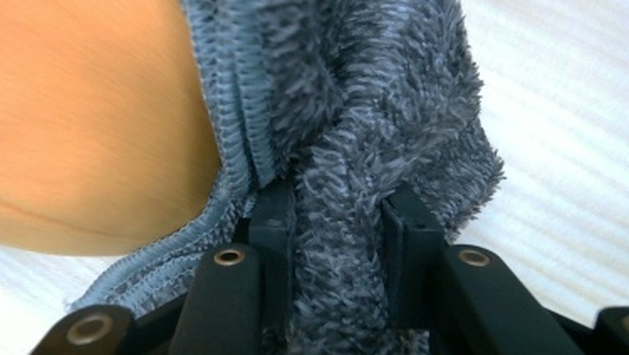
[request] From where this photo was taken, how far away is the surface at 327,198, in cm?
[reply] 8.3
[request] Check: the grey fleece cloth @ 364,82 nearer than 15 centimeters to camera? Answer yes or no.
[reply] yes
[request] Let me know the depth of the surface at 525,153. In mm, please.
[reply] 163
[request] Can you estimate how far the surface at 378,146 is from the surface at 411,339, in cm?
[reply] 4.5
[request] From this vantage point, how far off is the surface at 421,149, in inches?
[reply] 3.8
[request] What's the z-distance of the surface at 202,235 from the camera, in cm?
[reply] 9.5
